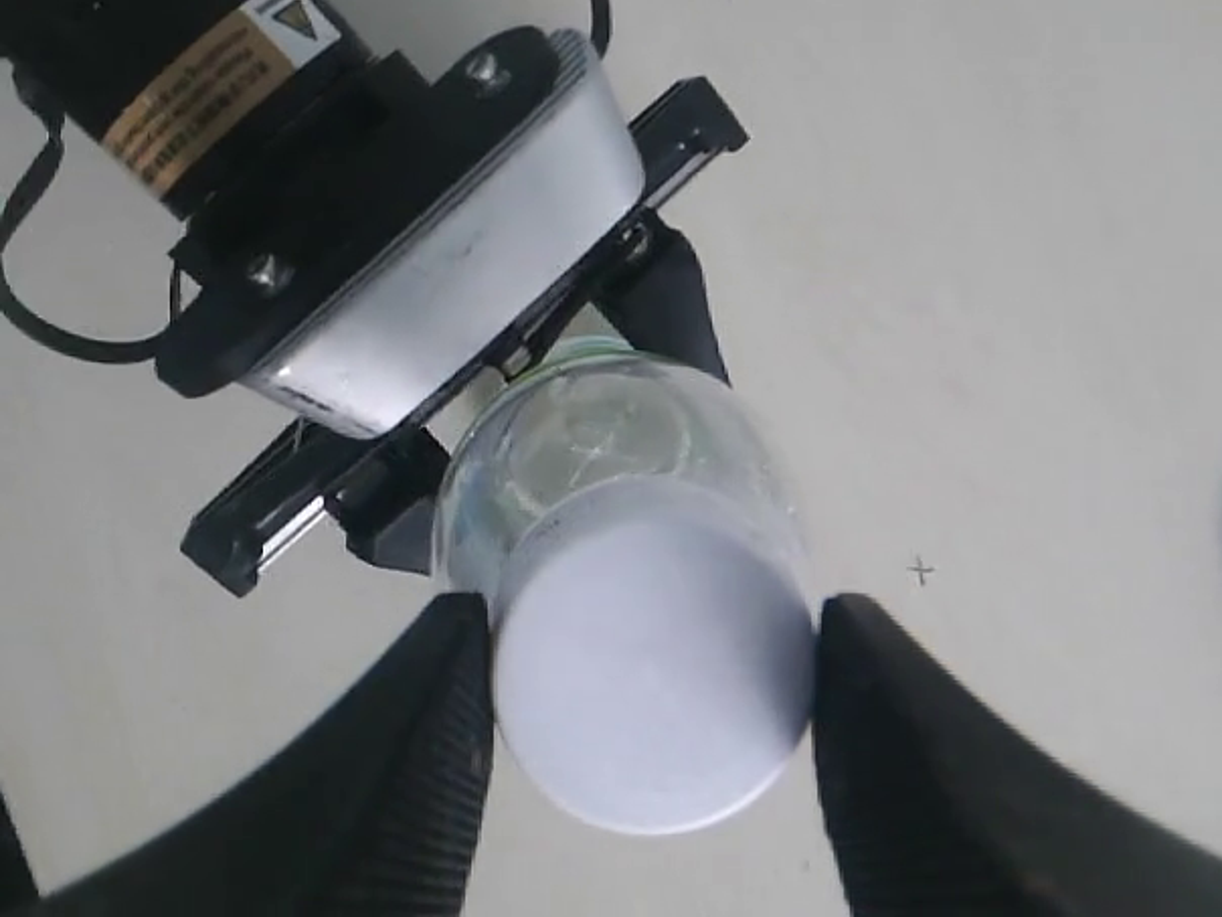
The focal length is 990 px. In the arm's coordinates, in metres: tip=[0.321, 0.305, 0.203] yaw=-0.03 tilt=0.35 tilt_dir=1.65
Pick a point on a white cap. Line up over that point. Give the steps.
White cap: pixel (650, 673)
Where the gripper would land: (662, 487)
Error right in the picture ≈ -0.001 m
Error up in the picture ≈ 0.006 m (measured in the arm's xy plane; from this camera angle, the point appears below the landing spot)
Picture right, in the arm's axes = (cos(yaw), sin(yaw)) = (cos(-0.03), sin(-0.03)) = (1.000, -0.030)
Picture up, in the arm's axes = (-sin(yaw), cos(yaw)) = (0.030, 1.000)
Move = error right × picture right + error up × picture up = -0.001 × (1.000, -0.030) + 0.006 × (0.030, 1.000) = (-0.001, 0.006) m
New position = tip + move = (0.321, 0.305) + (-0.001, 0.006) = (0.320, 0.311) m
Length of the move = √((-0.001)² + 0.006²) = 0.006 m
Lined up to begin with (within 0.02 m)? 0.006 < 0.02, so yes
